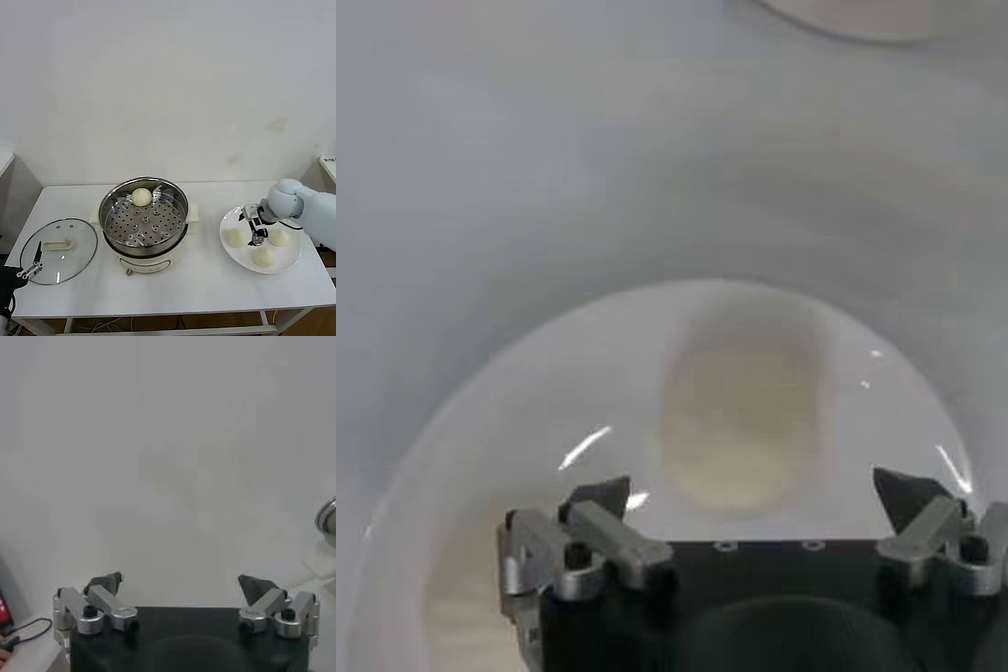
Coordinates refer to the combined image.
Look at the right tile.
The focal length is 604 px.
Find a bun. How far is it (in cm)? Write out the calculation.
Location: (742, 424)
Edge pixels: (740, 329), (740, 510)
Apparent size = 510 - 329 = 181 px
Physical size: about 9.5 cm
Depth = focal length * physical size / apparent size = 604 * 9.5 / 181 = 31.7 cm
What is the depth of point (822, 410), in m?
0.32
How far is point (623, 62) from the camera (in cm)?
29.4
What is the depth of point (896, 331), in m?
0.34
